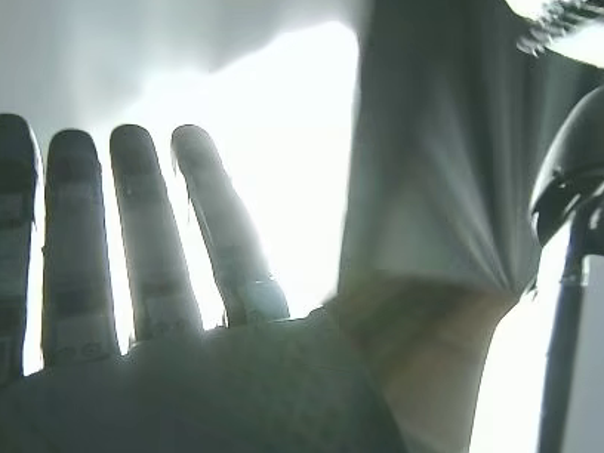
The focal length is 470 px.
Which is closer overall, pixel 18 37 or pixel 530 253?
pixel 18 37

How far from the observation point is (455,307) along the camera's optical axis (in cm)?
211.2

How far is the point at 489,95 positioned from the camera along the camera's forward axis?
2.551ft

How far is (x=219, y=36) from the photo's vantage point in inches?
18.62

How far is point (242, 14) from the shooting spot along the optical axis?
0.49 meters

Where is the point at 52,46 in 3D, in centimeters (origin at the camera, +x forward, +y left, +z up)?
(36.5, 19.9, 14.4)

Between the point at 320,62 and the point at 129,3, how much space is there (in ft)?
0.89

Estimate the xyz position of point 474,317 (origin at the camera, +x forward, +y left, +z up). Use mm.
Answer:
(2079, -745, -398)

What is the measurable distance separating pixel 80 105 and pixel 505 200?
0.69 metres

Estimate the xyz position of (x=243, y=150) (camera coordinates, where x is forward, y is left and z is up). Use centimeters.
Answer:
(56.1, 7.0, 9.0)

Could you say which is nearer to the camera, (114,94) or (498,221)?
(114,94)

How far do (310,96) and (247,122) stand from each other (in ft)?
0.38

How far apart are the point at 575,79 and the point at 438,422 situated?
1.40 meters

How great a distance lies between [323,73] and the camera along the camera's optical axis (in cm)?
62.2

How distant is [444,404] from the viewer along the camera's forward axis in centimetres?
179.7

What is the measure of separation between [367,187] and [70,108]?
648mm

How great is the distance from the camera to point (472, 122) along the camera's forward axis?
807mm

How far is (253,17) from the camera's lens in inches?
19.73

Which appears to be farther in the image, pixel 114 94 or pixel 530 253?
pixel 530 253

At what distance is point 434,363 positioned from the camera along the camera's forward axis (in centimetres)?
192.1

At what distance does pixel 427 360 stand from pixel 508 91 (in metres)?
1.41
